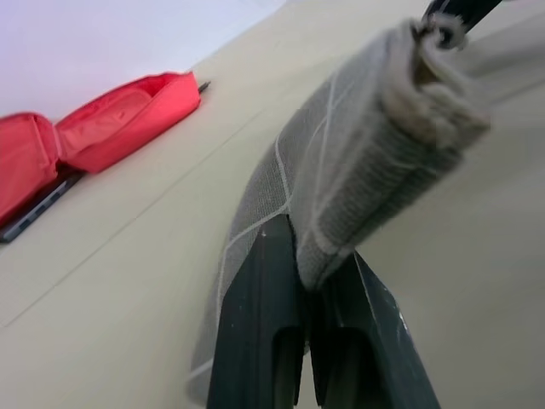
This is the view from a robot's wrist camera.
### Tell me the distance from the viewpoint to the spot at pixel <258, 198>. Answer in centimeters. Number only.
11.7

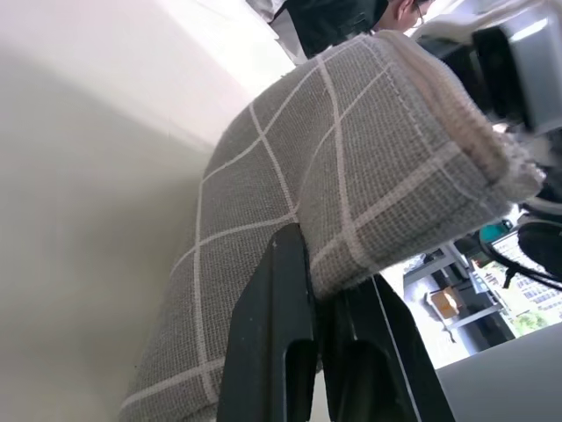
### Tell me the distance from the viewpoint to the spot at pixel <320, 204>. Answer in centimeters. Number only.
7.6

